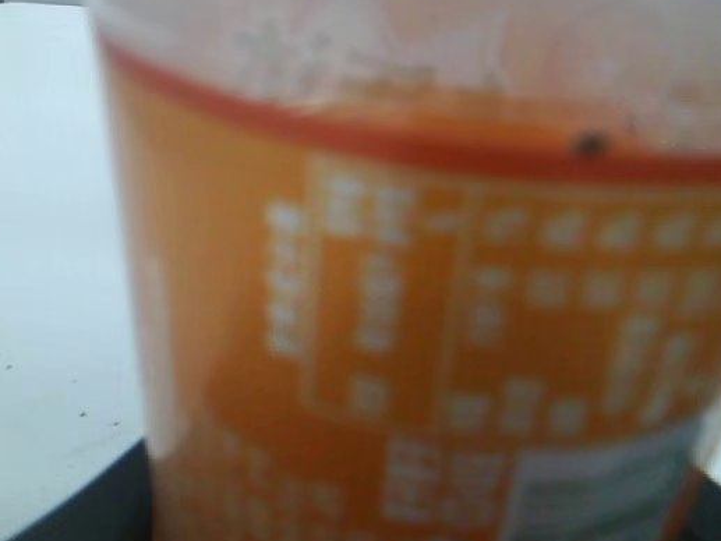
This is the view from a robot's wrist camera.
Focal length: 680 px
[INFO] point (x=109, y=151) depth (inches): 14.2
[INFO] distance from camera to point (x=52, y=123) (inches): 15.6
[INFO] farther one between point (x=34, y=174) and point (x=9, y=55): point (x=9, y=55)
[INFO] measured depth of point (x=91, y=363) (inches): 9.7
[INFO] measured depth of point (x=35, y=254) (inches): 11.6
